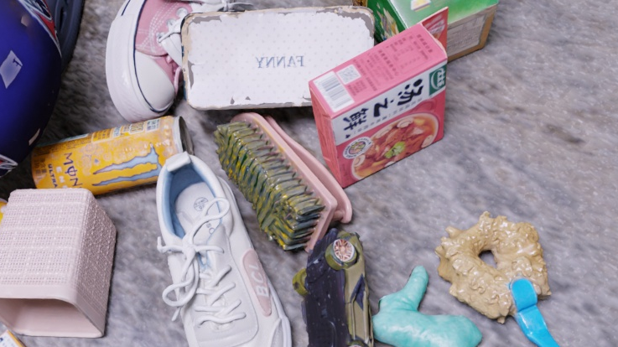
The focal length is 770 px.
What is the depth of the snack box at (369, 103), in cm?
64.6
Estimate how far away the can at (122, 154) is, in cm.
72.5
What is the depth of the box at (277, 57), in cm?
68.5
